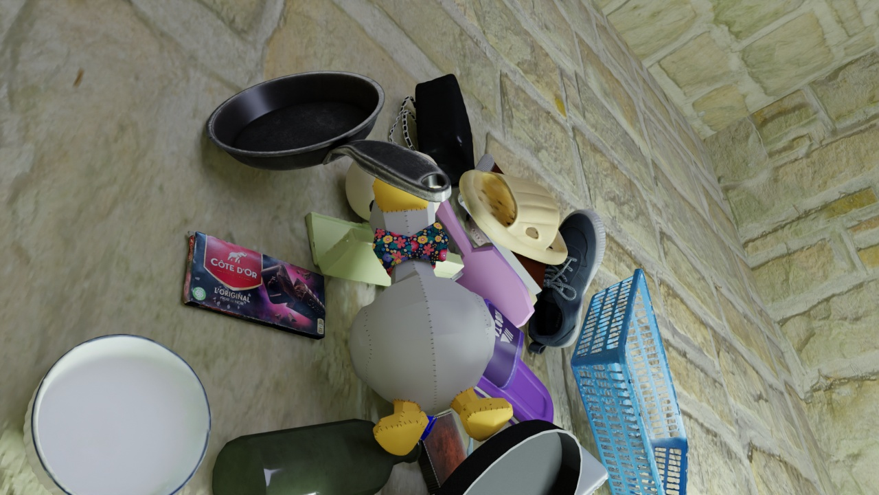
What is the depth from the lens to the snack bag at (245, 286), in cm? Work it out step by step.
Edges: (186, 267), (324, 304)
Physical span across the line of sight ≈ 14.0 cm
Span in pixels = √((324 - 186)² + (304 - 267)²) = 143 px
Focal length ≈ 630 px
Depth = focal length × physical span / span in pixels = 630 × 14.0 / 143 = 61.7 cm
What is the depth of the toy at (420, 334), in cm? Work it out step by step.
Edges: (376, 178), (431, 425)
Physical span across the line of sight ≈ 24.9 cm
Span in pixels = √((431 - 376)² + (425 - 178)²) = 253 px
Depth = focal length × physical span / span in pixels = 630 × 24.9 / 253 = 62.0 cm
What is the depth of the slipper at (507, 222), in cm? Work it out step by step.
Edges: (459, 198), (562, 238)
Physical span across the line of sight ≈ 14.9 cm
Span in pixels = √((562 - 459)² + (238 - 198)²) = 110 px
Depth = focal length × physical span / span in pixels = 630 × 14.9 / 110 = 85.3 cm
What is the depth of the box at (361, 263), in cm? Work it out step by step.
Edges: (309, 241), (462, 273)
Physical span across the line of sight ≈ 18.7 cm
Span in pixels = √((462 - 309)² + (273 - 241)²) = 156 px
Depth = focal length × physical span / span in pixels = 630 × 18.7 / 156 = 75.5 cm
